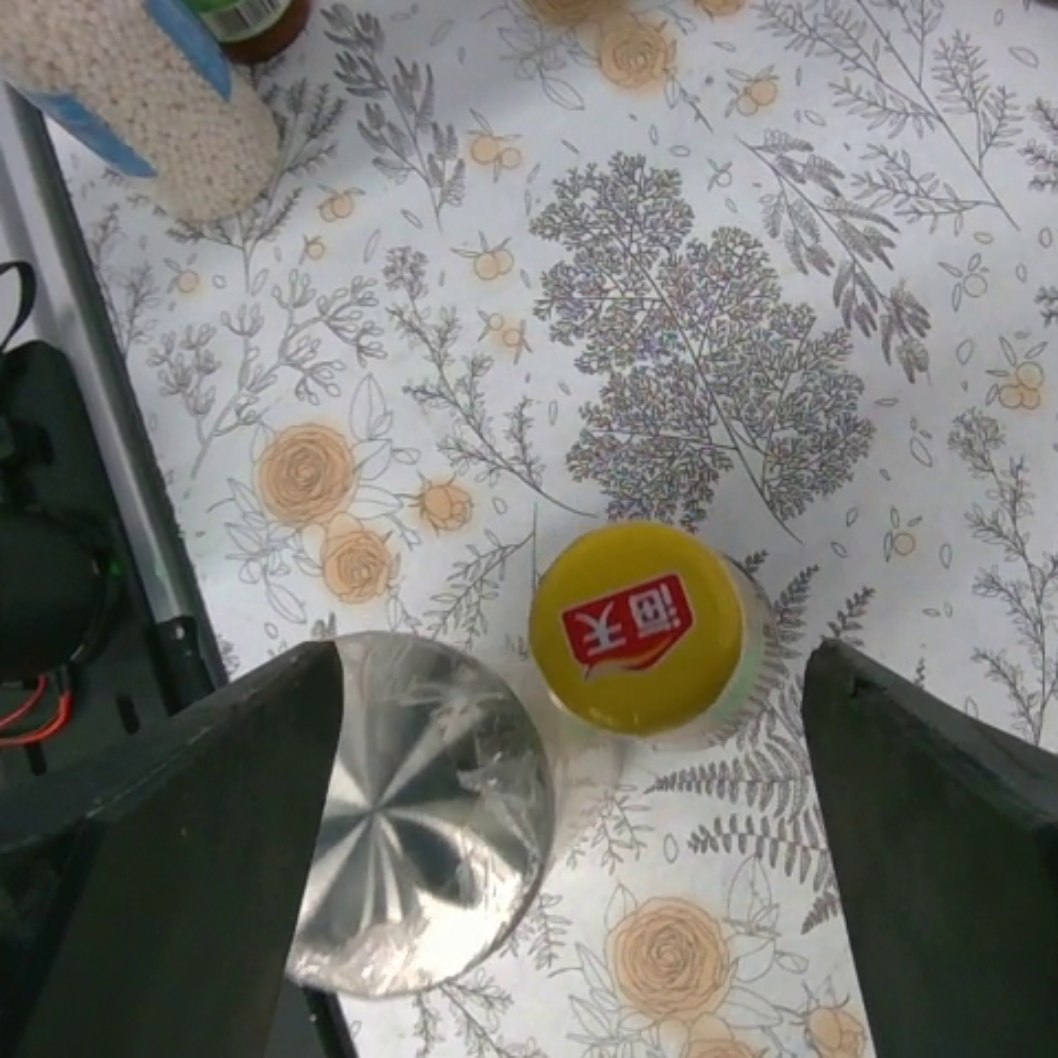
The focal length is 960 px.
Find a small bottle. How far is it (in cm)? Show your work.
Position in the image: (651, 611)
Edge pixels: (632, 735), (662, 526)
Span in the image = √((662 - 632)² + (735 - 526)²) = 211 px
Physical span ≈ 3.2 cm
Distance = focal length · physical span / span in the image = 960 · 3.2 / 211 = 14.6 cm
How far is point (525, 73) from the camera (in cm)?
36.7
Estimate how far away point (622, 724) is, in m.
0.14
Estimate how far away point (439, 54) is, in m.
0.38
